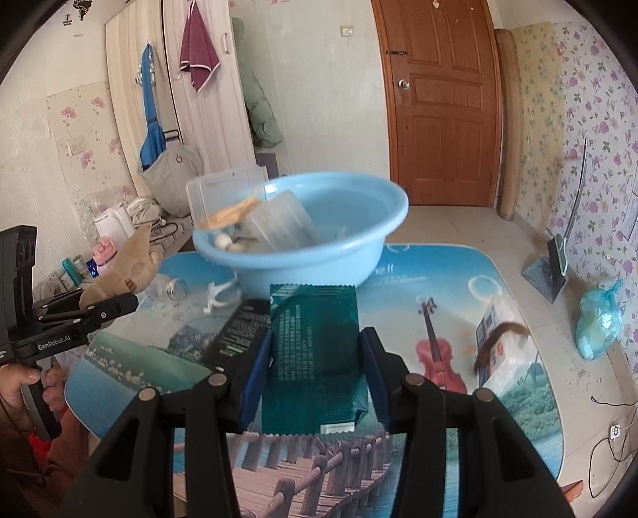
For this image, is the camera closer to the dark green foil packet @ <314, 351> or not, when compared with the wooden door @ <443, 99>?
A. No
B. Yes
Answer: B.
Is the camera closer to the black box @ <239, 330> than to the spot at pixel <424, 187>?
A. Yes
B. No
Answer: A.
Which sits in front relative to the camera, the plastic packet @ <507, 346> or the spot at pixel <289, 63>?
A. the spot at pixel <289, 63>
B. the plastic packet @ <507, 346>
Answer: B.
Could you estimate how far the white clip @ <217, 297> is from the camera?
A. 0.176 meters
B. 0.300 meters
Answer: B.
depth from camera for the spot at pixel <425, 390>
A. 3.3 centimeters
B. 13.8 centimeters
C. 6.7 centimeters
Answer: C.
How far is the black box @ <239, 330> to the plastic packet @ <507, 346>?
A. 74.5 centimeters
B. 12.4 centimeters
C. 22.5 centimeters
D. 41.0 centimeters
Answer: C.
